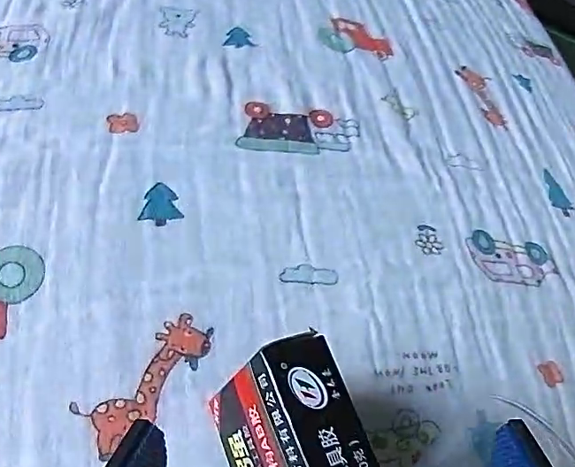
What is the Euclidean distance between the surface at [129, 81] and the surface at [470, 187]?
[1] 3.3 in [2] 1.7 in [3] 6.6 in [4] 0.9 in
3

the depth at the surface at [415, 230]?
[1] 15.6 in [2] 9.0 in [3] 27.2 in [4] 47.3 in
2

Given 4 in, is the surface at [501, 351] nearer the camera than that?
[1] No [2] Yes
1

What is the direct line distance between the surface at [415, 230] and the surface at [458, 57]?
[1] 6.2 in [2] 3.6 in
1

